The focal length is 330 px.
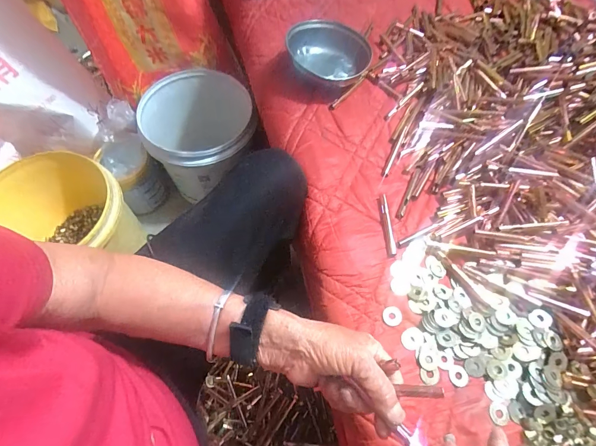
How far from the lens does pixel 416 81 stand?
0.57m

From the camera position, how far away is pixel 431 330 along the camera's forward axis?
390 millimetres

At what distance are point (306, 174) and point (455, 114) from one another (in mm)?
261

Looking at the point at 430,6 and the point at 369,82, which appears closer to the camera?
the point at 369,82

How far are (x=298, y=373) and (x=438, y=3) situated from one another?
2.597 ft

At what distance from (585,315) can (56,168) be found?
99.3 centimetres

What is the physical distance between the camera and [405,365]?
378 mm

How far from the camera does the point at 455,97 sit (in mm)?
536

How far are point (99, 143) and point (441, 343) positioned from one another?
37.15 inches

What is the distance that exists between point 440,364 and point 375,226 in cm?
18.4

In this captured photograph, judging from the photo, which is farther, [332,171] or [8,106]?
[8,106]

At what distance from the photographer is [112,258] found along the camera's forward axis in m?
0.33

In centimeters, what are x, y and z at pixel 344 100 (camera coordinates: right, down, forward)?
(7.8, -20.5, 55.5)

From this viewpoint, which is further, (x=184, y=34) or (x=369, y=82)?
(x=184, y=34)

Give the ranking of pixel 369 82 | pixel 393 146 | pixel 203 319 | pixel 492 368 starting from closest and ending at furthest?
pixel 203 319 < pixel 492 368 < pixel 393 146 < pixel 369 82

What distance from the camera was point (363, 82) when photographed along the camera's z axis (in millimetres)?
569

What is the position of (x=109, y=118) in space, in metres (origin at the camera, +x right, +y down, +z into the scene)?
(-0.481, -0.267, 0.848)

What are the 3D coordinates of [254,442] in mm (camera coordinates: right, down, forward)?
(-76, 384, 581)

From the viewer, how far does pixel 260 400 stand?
1.974 ft

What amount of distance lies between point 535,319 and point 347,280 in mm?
223

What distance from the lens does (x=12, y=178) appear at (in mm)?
766

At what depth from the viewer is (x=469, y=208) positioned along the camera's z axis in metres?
0.46

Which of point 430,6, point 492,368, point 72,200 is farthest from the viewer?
point 72,200
